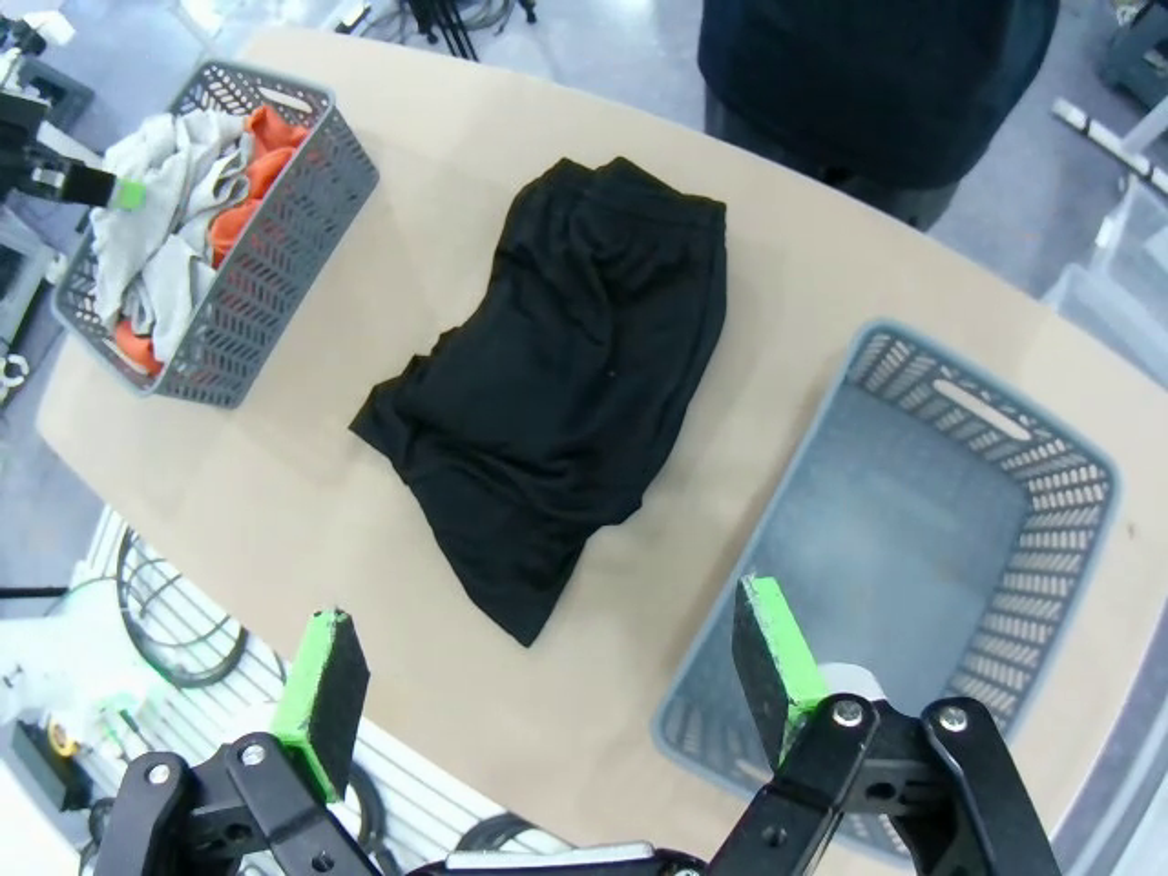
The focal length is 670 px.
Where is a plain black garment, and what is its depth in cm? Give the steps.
Pixel: (530, 433)
Edges: (438, 539), (692, 198)
Apparent span = sqrt((692 - 438)^2 + (539 - 198)^2) = 425 px
Real span: about 33.1 cm
Distance from the camera = focal length * real span / apparent span = 670 * 33.1 / 425 = 52.2 cm
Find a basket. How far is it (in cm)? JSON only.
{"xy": [278, 256], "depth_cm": 51.9}
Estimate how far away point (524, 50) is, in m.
1.596
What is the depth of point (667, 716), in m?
0.390
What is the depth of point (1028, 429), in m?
0.383
